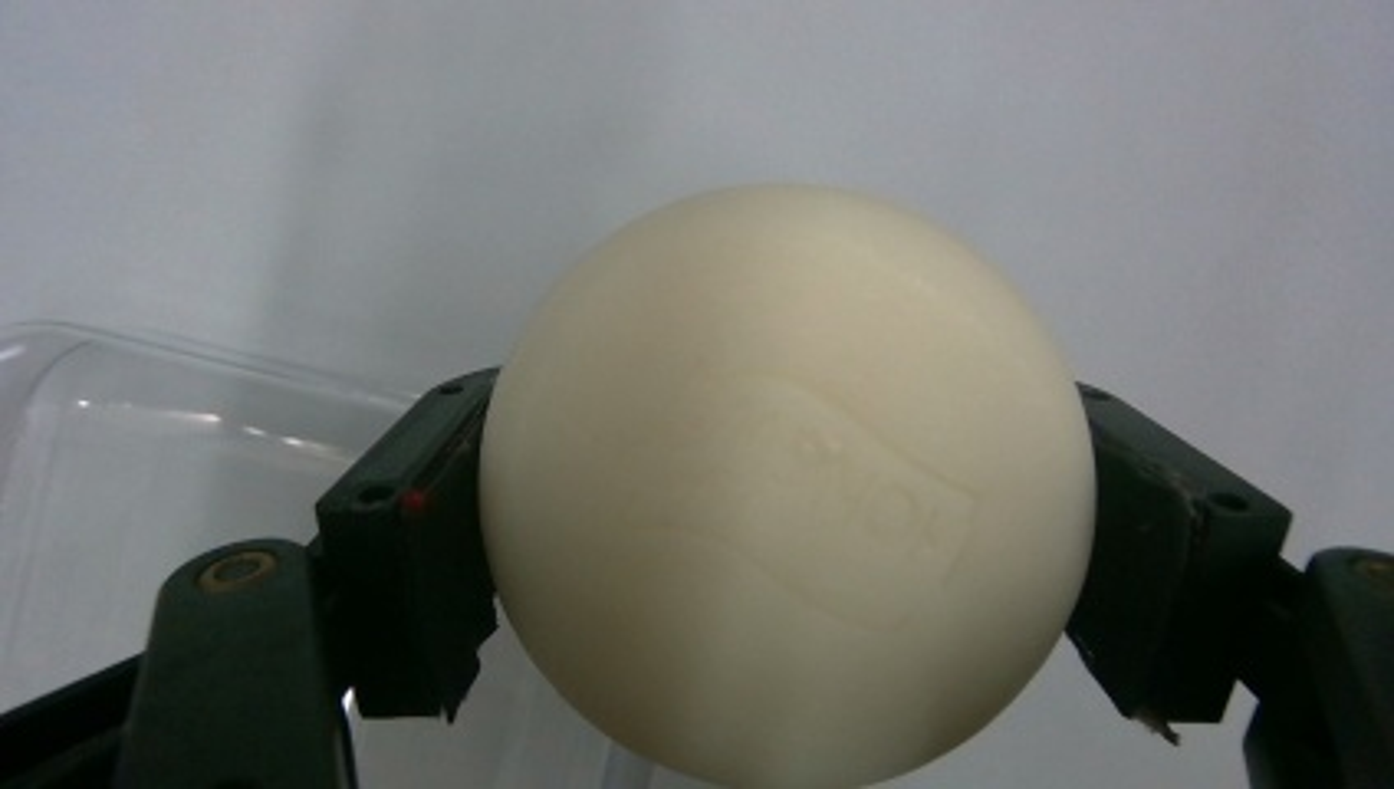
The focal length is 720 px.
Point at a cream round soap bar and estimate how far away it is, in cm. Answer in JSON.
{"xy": [787, 478], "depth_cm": 6.8}
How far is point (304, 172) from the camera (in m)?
0.146
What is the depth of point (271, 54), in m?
0.146
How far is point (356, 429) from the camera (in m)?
0.146
